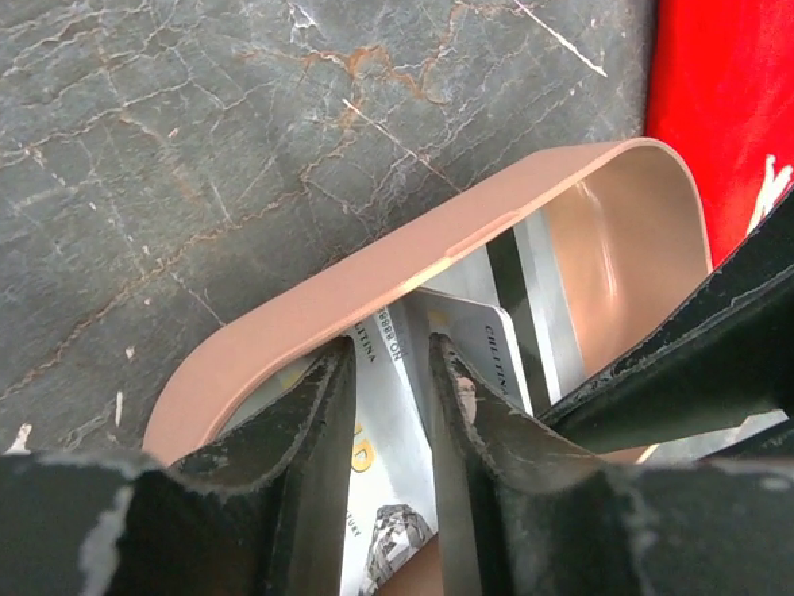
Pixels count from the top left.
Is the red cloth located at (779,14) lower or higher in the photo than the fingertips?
higher

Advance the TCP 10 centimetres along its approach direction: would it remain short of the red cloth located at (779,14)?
yes

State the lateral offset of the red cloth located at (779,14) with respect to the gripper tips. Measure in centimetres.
right 22.3

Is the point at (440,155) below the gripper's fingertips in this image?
no

